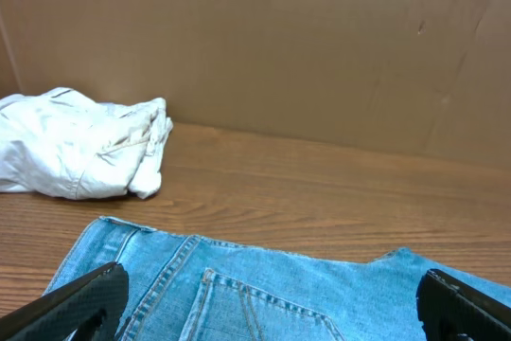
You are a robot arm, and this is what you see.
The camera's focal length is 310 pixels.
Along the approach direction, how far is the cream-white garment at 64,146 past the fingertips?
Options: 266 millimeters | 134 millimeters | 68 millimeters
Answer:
266 millimeters
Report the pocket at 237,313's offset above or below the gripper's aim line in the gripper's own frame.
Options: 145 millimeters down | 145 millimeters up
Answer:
145 millimeters down
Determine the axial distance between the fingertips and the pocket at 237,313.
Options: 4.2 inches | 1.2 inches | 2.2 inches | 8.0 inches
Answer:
4.2 inches
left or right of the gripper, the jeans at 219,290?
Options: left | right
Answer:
left
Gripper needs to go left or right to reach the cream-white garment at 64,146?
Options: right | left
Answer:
left
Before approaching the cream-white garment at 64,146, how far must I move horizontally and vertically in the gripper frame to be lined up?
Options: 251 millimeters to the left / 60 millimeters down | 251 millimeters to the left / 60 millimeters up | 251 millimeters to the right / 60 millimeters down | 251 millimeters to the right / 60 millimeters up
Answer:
251 millimeters to the left / 60 millimeters down
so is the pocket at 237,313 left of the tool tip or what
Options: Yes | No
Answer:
Yes
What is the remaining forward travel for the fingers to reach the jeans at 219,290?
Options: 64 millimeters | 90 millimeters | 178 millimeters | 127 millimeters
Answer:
127 millimeters
